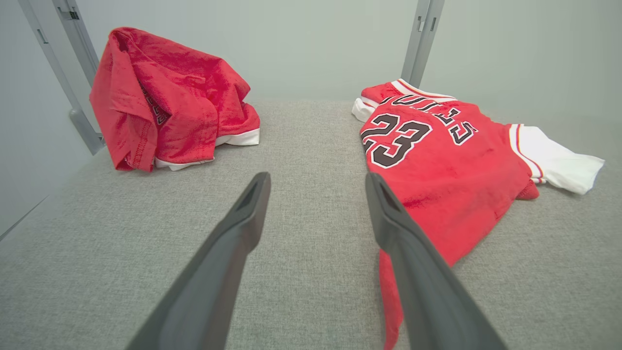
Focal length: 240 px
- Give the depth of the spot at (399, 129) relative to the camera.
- The camera is 29.5 cm from the spot at (399, 129).
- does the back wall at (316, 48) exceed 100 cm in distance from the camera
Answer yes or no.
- no
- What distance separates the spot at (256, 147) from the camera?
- Around 31.0 cm.
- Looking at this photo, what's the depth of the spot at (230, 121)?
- Somewhere near 29.2 cm.
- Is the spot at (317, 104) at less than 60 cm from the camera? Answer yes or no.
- yes
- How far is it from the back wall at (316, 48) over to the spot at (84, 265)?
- Best guess: 66.7 cm.
